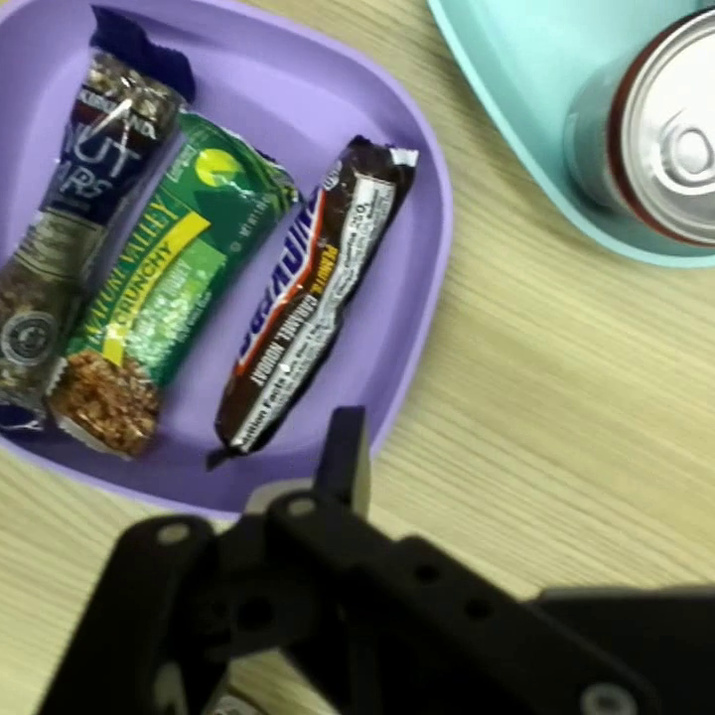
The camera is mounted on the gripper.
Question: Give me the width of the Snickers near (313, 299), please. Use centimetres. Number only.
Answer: 2.9

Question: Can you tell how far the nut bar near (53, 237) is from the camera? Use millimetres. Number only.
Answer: 258

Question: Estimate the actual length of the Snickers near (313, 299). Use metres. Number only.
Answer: 0.126

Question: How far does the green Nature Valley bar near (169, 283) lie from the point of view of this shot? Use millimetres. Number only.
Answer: 262

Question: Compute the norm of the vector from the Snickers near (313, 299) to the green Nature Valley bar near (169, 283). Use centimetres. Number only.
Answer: 5.2

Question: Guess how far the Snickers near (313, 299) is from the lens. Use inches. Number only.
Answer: 10.3

